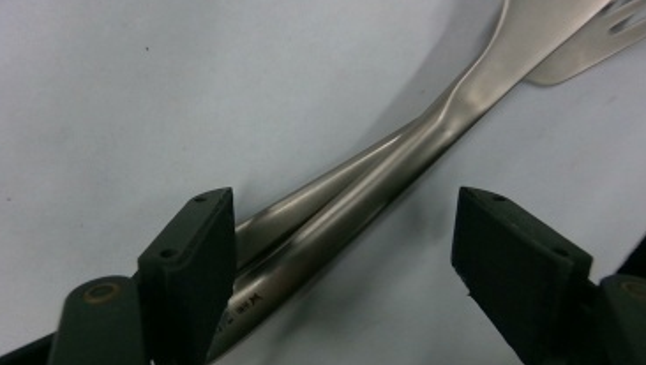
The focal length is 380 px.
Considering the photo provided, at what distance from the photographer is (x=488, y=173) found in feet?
0.371

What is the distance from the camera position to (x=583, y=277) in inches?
2.53

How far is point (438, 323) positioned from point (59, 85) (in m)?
0.130

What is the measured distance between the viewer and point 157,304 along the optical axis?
63 millimetres

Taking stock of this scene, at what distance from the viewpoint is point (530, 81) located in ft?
0.361

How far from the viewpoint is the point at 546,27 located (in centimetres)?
10.8

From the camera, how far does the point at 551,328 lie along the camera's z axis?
6.6 cm

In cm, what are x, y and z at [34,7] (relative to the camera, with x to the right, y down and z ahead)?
(-7.7, -4.7, 10.1)

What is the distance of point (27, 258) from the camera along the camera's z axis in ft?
0.357

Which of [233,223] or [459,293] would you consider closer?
[233,223]

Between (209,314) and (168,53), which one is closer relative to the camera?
(209,314)

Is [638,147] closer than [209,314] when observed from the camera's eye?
No

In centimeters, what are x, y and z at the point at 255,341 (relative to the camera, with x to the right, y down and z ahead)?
(-2.1, 4.9, 11.6)

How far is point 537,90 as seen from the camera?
111 mm

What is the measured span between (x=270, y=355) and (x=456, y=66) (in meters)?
0.102

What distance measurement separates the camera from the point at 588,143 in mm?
114

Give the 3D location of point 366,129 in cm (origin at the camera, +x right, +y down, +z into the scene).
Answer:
(1.2, -1.5, 11.0)

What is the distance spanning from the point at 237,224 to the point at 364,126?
0.046 m

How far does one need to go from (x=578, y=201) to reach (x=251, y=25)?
108 mm

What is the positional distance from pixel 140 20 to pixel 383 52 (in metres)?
0.067
